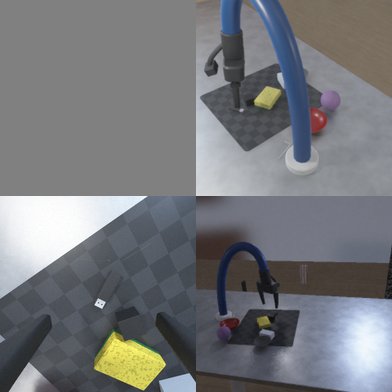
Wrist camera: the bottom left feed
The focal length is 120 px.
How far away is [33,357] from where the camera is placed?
0.20 m

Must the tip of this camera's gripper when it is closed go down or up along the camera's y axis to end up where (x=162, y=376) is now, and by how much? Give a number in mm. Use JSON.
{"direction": "down", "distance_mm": 123}

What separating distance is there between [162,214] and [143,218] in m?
0.02

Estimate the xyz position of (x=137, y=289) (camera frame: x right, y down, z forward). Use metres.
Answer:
(0.056, -0.006, 0.167)

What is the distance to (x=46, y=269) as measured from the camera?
0.537 feet

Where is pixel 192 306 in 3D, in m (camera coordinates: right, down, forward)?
(0.142, 0.018, 0.172)

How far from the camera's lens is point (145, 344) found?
7.53 inches

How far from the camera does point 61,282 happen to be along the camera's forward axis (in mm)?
167

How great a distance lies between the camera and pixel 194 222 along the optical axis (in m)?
0.14

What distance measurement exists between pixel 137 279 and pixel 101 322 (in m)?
0.08

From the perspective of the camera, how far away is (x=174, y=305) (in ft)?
0.57

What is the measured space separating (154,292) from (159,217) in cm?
9.6

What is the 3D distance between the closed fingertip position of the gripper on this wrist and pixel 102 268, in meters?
0.08

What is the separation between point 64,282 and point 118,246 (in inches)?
3.35

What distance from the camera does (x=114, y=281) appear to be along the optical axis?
0.511 feet

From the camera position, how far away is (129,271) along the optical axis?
161mm

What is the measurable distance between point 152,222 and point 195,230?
5.6 cm

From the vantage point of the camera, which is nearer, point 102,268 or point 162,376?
point 102,268

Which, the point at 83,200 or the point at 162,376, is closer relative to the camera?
the point at 83,200

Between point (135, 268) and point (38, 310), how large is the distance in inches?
5.80

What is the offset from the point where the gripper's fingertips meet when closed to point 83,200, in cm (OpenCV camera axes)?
(-2.3, -13.3, 3.1)

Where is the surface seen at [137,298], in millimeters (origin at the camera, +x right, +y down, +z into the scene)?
(57, 7, 171)

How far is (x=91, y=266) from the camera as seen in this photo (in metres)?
0.16
